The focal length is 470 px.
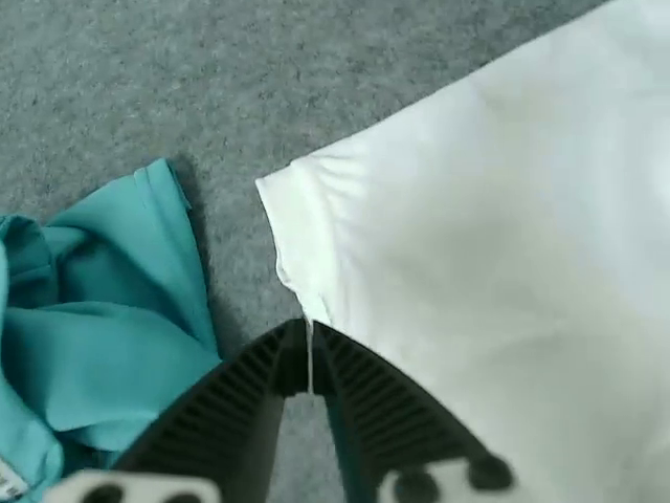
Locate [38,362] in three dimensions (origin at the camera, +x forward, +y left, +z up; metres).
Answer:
(0.174, 0.108, -0.040)

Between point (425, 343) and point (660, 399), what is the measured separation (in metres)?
0.09

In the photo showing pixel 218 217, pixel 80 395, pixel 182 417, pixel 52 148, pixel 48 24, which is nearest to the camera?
pixel 182 417

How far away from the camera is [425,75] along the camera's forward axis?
0.796 feet

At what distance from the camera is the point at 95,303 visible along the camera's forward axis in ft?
0.68

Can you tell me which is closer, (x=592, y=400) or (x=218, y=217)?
(x=592, y=400)

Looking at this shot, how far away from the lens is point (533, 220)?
213mm

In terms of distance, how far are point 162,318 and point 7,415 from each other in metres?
0.07

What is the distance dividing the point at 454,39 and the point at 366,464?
0.734ft

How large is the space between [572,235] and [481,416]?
0.09 meters

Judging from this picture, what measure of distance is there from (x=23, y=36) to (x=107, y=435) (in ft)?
0.97

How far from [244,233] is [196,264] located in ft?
0.10

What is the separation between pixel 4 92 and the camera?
32.4 centimetres

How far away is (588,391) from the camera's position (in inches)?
7.58

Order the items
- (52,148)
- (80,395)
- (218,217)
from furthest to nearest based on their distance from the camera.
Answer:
(52,148), (218,217), (80,395)

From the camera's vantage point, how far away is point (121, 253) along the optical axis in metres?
0.24

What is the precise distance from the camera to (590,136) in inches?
8.43

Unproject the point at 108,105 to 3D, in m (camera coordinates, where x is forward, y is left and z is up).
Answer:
(0.295, 0.140, 0.091)

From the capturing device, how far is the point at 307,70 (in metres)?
0.26

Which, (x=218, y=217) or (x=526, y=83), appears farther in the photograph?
(x=218, y=217)

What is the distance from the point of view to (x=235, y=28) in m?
0.28

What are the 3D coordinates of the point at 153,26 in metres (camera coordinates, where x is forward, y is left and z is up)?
(0.300, 0.114, 0.143)
